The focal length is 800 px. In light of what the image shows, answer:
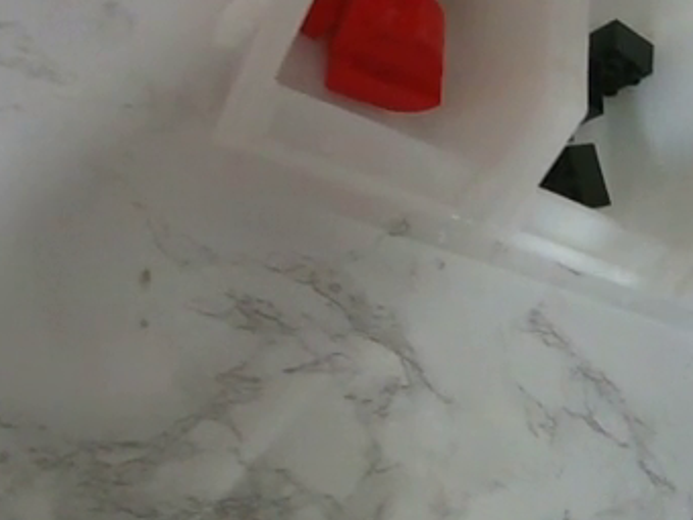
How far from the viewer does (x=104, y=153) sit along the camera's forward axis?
290 millimetres

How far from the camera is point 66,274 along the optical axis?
0.897 ft

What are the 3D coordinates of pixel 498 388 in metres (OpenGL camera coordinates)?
(0.069, -0.058, -0.362)

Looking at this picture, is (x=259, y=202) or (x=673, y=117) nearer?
(x=259, y=202)

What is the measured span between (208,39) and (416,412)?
176 mm

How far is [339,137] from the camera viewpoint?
0.966 ft

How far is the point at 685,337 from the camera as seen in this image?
17.25 inches

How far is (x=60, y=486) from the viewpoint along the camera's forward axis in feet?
0.849

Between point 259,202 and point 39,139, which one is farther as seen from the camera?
point 259,202

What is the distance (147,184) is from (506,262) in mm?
175

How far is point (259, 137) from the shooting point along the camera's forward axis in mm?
284

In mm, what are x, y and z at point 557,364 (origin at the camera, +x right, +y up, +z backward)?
(102, -50, -384)

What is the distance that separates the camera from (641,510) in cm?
39.2

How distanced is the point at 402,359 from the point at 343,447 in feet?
0.151

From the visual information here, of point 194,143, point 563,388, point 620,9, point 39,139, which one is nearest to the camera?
point 39,139

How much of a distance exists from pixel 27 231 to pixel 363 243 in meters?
0.134

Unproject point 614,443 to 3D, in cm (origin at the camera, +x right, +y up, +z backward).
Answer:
(13.2, -9.0, -39.2)

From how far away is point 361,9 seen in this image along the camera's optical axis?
31.0 centimetres

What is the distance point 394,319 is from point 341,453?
0.061 metres

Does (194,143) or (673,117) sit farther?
(673,117)

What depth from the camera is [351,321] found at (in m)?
0.329

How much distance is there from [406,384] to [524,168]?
0.102m

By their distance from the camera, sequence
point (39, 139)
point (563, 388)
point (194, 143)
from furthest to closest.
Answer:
point (563, 388), point (194, 143), point (39, 139)
